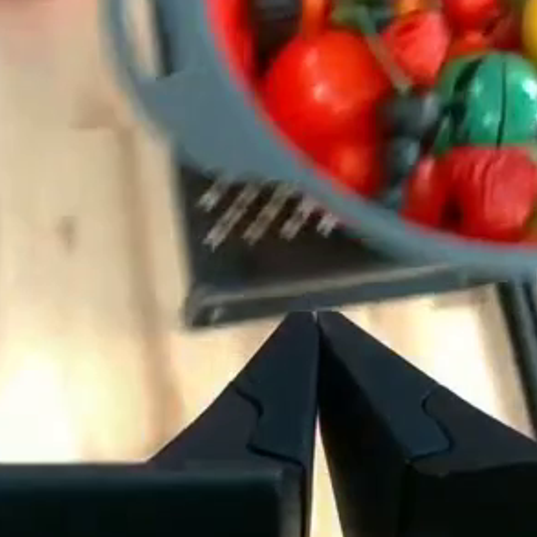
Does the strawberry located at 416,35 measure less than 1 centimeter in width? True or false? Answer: False
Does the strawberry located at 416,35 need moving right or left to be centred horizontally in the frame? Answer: left
